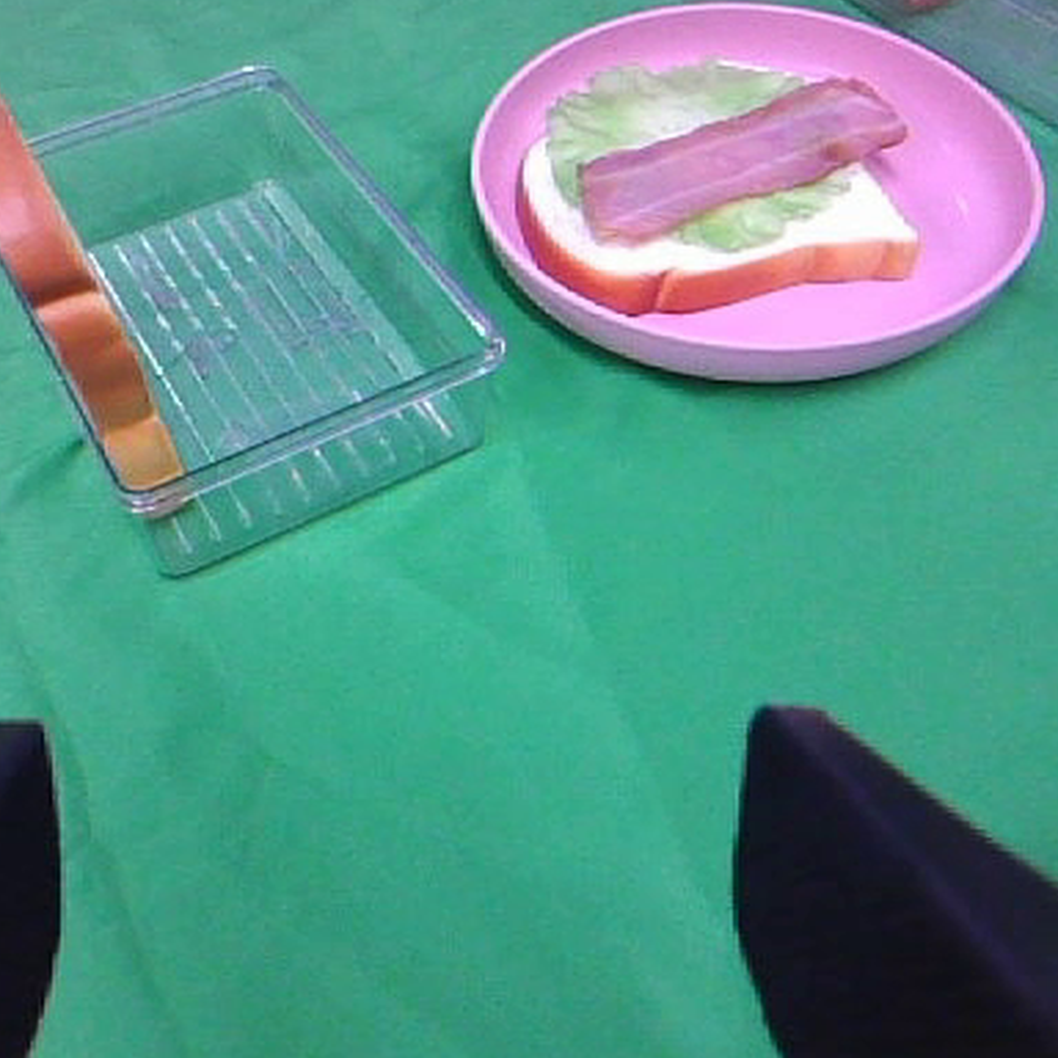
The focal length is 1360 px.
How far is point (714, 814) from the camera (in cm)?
38.0
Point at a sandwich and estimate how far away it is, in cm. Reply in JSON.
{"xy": [706, 183], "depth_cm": 50.2}
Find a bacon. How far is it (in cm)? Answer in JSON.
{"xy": [816, 128], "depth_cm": 52.0}
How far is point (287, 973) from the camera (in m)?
0.357
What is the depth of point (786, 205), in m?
0.505
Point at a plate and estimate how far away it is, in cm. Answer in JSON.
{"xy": [962, 174], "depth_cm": 53.3}
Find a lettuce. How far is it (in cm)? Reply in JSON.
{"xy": [632, 106], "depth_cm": 55.3}
